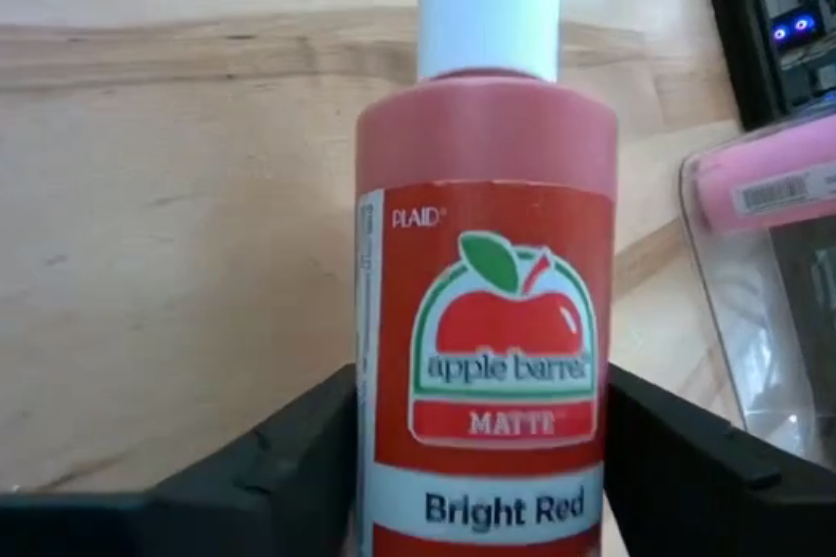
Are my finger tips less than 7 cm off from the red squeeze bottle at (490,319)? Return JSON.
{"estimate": true}
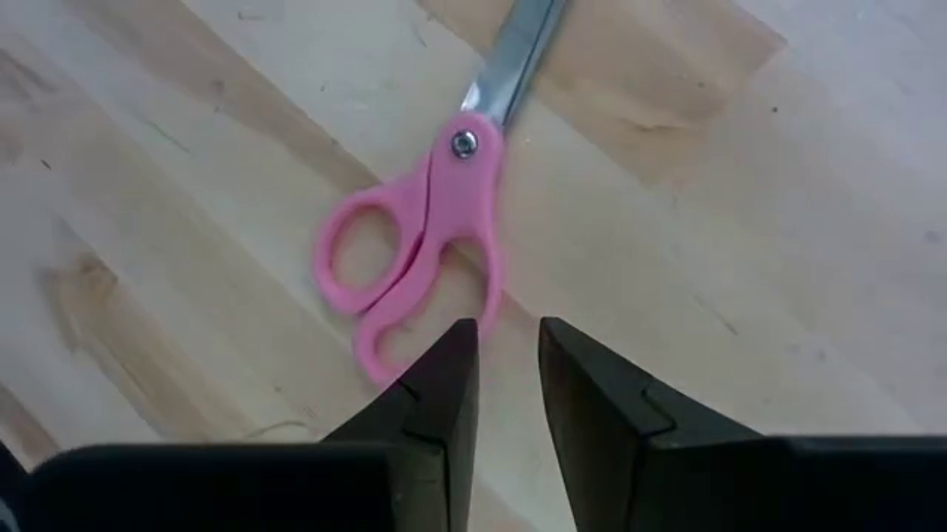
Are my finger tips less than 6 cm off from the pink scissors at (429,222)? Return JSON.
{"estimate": true}
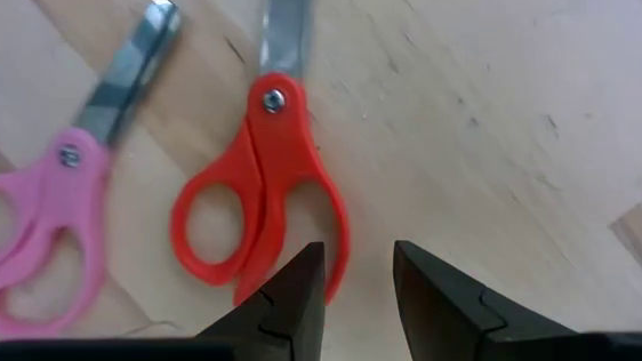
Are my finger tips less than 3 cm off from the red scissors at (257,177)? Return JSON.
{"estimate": false}
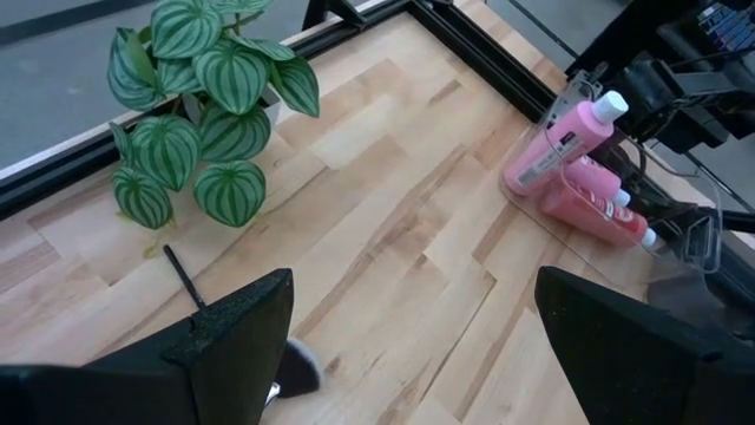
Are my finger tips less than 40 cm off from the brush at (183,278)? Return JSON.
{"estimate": true}
